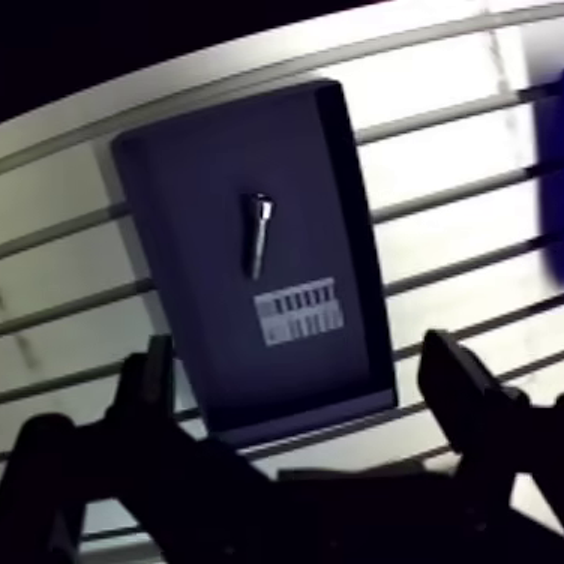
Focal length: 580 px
In the real world, how long is the white label?
(A) 51 millimeters (B) 110 millimeters (C) 75 millimeters
Answer: A
The white label — depth?
(A) 628 millimeters (B) 354 millimeters
Answer: B
